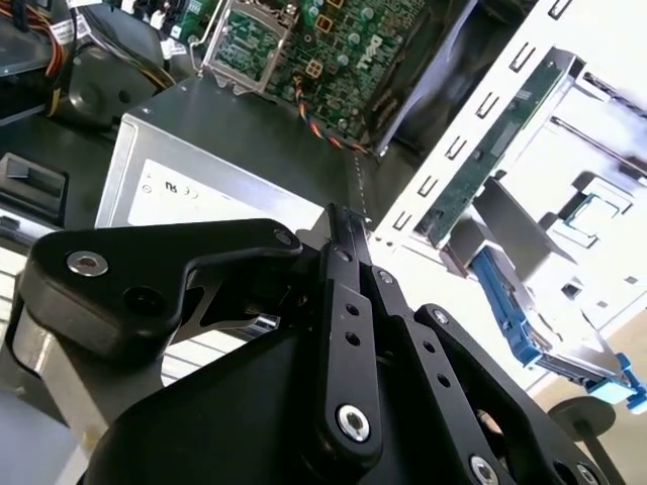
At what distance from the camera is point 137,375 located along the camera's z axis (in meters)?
0.068

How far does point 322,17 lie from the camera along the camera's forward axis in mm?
290

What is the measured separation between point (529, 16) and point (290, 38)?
191 millimetres

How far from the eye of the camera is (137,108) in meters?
0.205

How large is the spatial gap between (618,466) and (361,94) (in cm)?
281.3

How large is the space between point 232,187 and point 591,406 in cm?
231.5

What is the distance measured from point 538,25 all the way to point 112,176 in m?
0.211

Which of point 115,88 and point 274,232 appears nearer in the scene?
point 274,232

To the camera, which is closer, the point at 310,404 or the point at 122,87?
the point at 310,404

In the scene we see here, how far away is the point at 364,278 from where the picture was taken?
0.403 feet

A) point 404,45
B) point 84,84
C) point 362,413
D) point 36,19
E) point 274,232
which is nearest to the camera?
point 362,413

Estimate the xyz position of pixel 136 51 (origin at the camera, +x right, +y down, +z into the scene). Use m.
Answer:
(-0.148, -0.153, 0.317)

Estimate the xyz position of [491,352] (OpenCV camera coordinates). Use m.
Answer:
(0.210, 0.137, 0.494)

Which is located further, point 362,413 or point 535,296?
point 535,296

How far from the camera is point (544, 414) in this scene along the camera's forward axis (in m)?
0.089

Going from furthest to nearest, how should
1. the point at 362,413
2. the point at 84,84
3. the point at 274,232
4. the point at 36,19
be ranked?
the point at 84,84, the point at 36,19, the point at 274,232, the point at 362,413

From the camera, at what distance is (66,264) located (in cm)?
6.9

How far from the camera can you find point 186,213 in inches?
8.79

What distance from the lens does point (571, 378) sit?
293mm

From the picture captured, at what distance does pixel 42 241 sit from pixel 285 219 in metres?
0.157

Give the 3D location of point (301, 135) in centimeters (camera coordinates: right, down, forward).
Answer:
(-1.6, -8.0, 30.4)

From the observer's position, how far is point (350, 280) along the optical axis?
108 millimetres

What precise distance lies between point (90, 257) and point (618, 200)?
435 mm
